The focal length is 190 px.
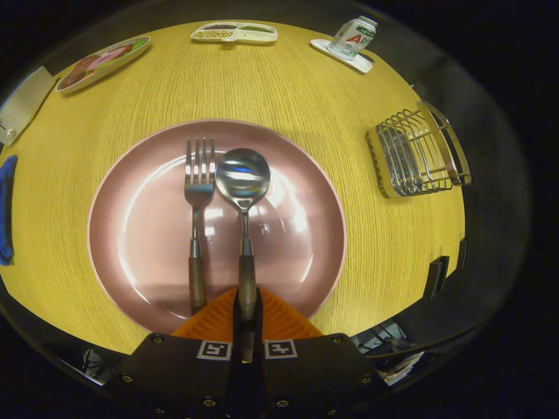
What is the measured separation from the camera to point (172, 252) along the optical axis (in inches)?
5.06

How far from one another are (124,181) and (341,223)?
0.18 meters

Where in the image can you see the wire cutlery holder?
(418,152)

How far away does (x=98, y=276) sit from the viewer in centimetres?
8.4

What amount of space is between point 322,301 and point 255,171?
0.13 meters

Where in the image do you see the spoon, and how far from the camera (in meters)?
[243,192], 0.137 meters

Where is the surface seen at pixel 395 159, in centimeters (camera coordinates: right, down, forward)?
(13.1, -6.4, 17.9)

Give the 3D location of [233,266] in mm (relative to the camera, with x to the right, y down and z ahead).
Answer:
(-35, 52, 140)

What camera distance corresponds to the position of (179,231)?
0.13 meters

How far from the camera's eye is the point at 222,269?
137 millimetres

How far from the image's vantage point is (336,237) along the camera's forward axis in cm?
14.9

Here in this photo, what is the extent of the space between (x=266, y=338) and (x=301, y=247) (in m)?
0.09

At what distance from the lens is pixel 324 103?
202mm

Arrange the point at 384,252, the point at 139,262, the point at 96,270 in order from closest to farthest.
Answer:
the point at 96,270 → the point at 139,262 → the point at 384,252

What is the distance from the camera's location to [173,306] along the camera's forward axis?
11.9 centimetres

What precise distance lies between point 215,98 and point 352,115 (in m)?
0.17

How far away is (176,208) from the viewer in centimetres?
13.4

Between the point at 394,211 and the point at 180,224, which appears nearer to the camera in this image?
the point at 180,224
